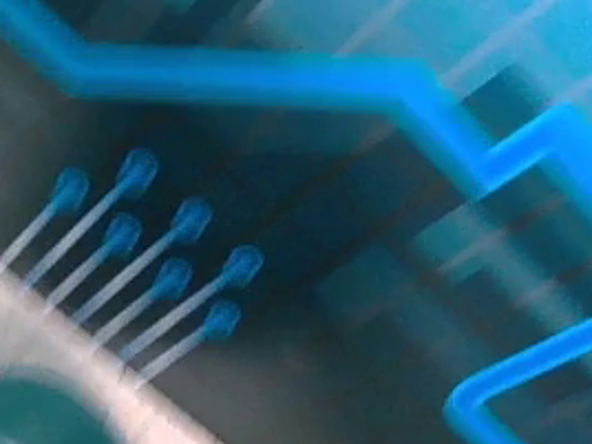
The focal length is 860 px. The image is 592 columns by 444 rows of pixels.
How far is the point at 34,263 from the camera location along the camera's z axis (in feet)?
1.605

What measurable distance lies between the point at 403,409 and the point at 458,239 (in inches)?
4.81

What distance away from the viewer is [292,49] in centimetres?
38.4

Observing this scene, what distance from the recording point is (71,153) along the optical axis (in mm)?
440

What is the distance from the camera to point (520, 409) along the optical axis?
18.67 inches

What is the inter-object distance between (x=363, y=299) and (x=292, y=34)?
0.145 m

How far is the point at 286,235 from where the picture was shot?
441 millimetres

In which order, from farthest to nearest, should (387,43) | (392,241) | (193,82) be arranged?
(392,241)
(193,82)
(387,43)

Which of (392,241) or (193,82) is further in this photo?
(392,241)

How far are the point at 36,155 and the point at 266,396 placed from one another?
7.64 inches

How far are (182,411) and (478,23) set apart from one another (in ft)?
0.980

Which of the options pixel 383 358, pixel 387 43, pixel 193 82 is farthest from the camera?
pixel 383 358

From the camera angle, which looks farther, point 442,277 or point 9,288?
point 9,288

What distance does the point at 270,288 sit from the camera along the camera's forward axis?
462 mm

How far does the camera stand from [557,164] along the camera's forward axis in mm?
390

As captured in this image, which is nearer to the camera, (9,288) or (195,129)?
(195,129)

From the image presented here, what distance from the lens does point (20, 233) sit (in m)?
0.478

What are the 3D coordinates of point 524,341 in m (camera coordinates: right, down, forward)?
(0.115, 0.061, 0.447)

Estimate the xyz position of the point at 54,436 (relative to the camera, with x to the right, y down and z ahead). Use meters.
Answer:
(-0.127, 0.113, 0.435)

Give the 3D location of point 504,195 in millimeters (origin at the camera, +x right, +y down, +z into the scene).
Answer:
(92, -11, 403)

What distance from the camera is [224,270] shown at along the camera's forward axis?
0.462 metres

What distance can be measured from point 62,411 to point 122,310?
0.270 feet

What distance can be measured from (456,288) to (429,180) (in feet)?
0.206
